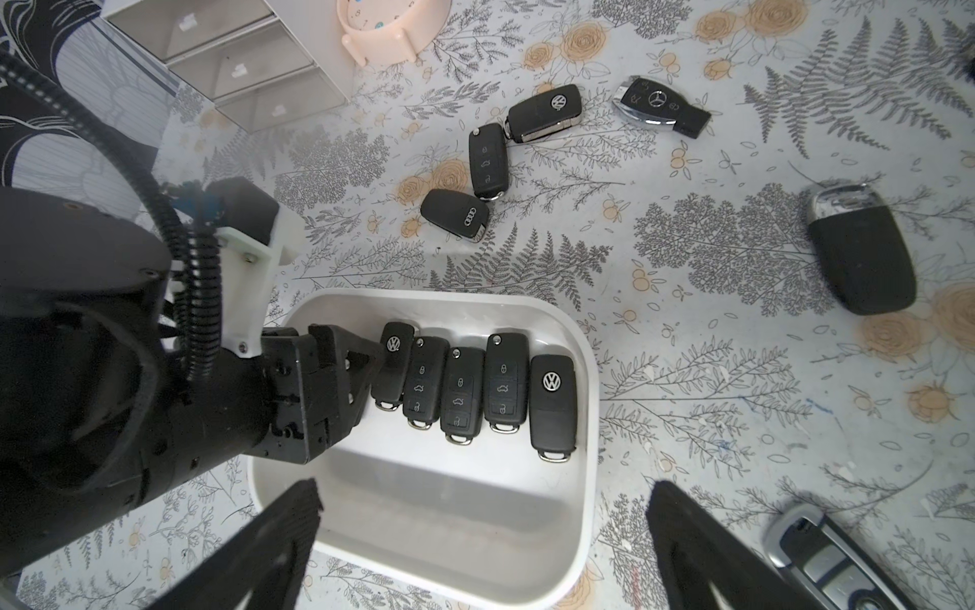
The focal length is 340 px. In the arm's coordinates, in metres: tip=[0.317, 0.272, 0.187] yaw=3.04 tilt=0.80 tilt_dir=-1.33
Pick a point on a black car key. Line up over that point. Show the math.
Black car key: pixel (465, 361)
Going straight down, the gripper lands at: (556, 448)
Error right in the image ≈ -0.067 m
Error up in the image ≈ 0.057 m
Image right, in the arm's axes = (cos(yaw), sin(yaw)) = (cos(3.04), sin(3.04)) = (-0.995, 0.101)
Image up, in the arm's axes = (-sin(yaw), cos(yaw)) = (-0.101, -0.995)
Move = error right * image right + error up * image up = -0.067 * (-0.995, 0.101) + 0.057 * (-0.101, -0.995) = (0.061, -0.063) m
New position = tip + move = (0.317, 0.272) + (0.061, -0.063) = (0.378, 0.209) m
Distance to move = sqrt(0.061^2 + (-0.063)^2) = 0.088 m
Already lined up (within 0.02 m)? 0.088 >= 0.02, so no
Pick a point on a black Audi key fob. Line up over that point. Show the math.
Black Audi key fob: pixel (854, 234)
Going straight down, the gripper lands at: (556, 448)
Error right in the image ≈ 0.189 m
Error up in the image ≈ 0.125 m
Image right, in the arm's axes = (cos(yaw), sin(yaw)) = (cos(3.04), sin(3.04)) = (-0.995, 0.101)
Image up, in the arm's axes = (-sin(yaw), cos(yaw)) = (-0.101, -0.995)
Move = error right * image right + error up * image up = 0.189 * (-0.995, 0.101) + 0.125 * (-0.101, -0.995) = (-0.201, -0.105) m
New position = tip + move = (0.317, 0.272) + (-0.201, -0.105) = (0.116, 0.167) m
Distance to move = sqrt((-0.201)^2 + (-0.105)^2) = 0.227 m
Already lined up (within 0.02 m)? 0.227 >= 0.02, so no
